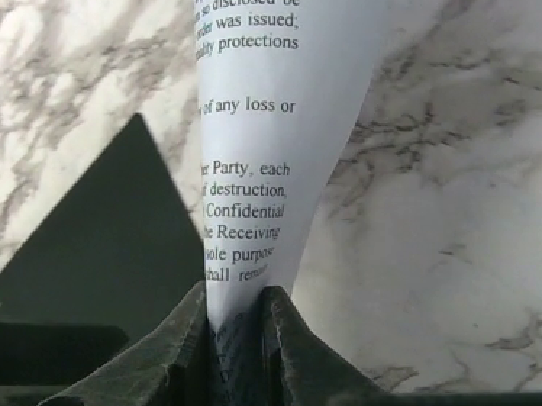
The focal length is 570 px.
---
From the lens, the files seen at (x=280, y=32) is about 0.122 m away.
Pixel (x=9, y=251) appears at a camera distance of 0.536 m.
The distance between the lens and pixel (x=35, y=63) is 0.504 m.
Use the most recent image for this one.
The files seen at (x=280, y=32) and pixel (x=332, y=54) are 0.012 m apart.
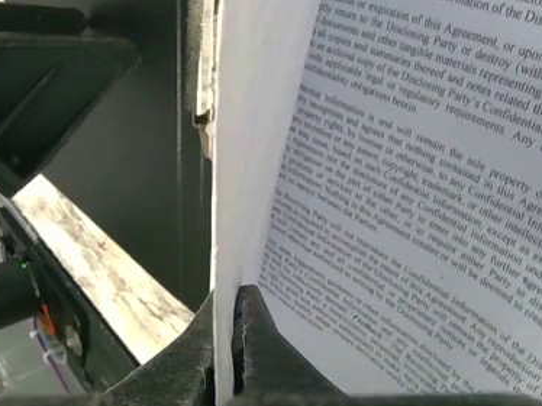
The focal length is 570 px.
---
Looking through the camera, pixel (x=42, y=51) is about 0.233 m away.
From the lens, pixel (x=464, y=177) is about 0.174 m away.
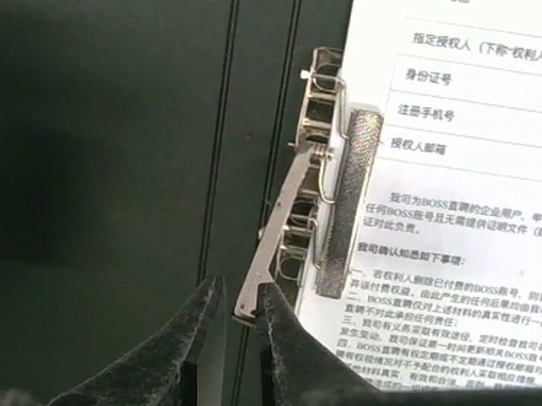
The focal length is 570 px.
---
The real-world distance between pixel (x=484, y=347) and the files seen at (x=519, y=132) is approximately 0.083 m.
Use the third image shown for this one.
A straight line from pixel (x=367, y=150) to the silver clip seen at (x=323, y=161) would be 0.015 m long.
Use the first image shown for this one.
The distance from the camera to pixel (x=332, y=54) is 0.123 m.
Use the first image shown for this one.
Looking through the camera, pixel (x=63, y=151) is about 0.482 m away.
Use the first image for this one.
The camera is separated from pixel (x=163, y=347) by 0.097 m.
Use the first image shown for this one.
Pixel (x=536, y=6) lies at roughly 0.261 m from the camera.
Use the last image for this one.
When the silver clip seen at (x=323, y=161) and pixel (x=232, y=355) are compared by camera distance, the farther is pixel (x=232, y=355).
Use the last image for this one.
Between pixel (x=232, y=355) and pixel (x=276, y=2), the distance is 0.132 m.
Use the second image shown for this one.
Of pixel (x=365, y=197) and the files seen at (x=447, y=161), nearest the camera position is the files seen at (x=447, y=161).
